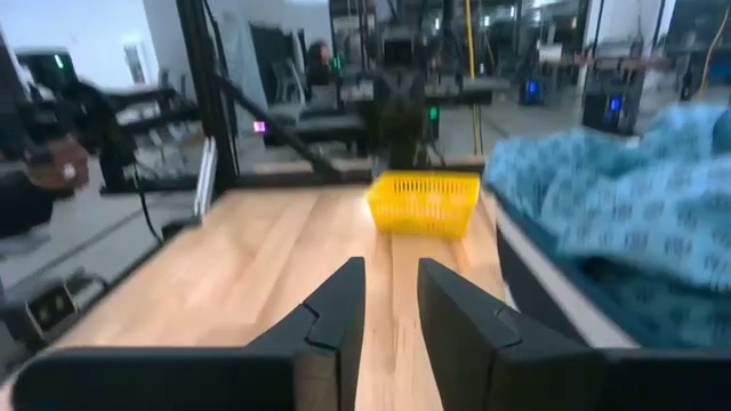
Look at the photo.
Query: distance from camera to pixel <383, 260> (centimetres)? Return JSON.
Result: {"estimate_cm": 46.5}
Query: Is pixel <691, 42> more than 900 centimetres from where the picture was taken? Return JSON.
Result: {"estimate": false}
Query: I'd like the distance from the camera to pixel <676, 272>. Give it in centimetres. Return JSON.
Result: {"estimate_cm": 14.7}
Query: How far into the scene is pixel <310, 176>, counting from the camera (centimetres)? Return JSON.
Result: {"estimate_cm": 75.6}
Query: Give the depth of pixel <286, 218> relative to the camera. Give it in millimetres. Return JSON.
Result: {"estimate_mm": 606}
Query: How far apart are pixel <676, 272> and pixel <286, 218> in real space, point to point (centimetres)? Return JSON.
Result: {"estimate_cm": 52.3}
